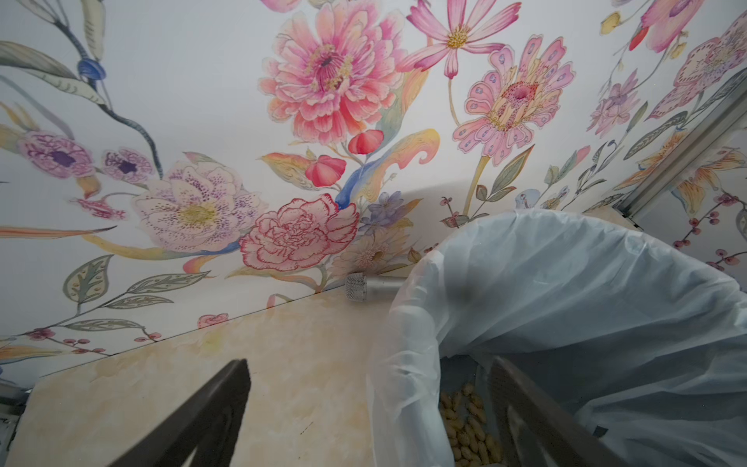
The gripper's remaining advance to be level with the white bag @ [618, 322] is 0.106 meters.
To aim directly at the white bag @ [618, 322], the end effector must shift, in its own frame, down.
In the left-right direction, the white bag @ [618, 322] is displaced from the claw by 0.218 meters to the right.
